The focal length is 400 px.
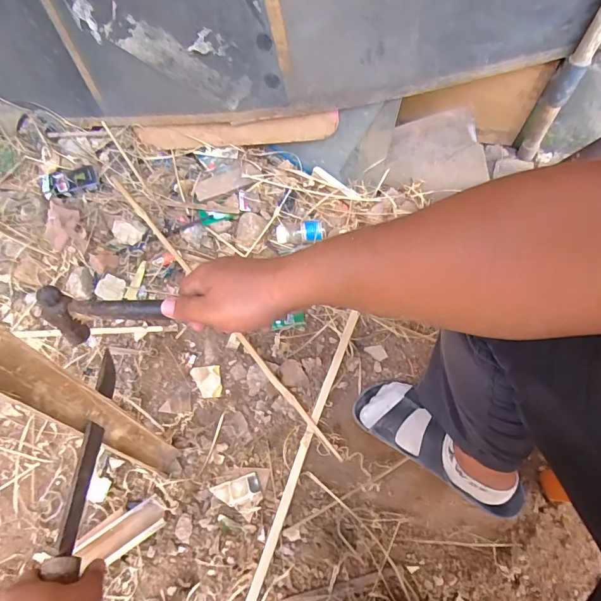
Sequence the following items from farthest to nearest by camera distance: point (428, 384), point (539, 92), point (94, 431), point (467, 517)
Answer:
1. point (539, 92)
2. point (467, 517)
3. point (428, 384)
4. point (94, 431)

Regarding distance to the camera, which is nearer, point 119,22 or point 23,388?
point 23,388

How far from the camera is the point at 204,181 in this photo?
835 mm

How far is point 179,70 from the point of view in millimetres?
726

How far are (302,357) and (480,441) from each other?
32.2 cm

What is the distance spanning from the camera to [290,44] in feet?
2.102

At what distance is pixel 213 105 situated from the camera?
2.527 feet

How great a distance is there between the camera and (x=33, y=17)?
2.465 feet

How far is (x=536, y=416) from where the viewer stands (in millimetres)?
342

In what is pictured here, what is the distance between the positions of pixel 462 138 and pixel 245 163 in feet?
1.397

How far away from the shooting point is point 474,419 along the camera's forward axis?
17.80 inches

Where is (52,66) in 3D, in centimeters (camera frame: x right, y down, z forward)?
(-50.8, -48.0, 82.1)

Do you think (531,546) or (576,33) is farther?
(576,33)

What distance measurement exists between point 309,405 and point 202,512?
0.746 ft

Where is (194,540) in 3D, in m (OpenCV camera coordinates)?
(-0.157, 0.356, 0.593)

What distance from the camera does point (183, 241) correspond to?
2.688 feet

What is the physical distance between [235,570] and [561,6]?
99.4 cm

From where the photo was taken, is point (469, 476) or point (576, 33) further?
point (576, 33)

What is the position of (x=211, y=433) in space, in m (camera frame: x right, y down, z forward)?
(-0.146, 0.217, 0.656)

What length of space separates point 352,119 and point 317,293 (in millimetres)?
553

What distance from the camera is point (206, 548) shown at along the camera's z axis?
58.5 centimetres

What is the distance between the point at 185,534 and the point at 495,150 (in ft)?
3.047

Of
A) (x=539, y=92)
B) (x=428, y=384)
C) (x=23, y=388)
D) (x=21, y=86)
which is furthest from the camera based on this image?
(x=21, y=86)
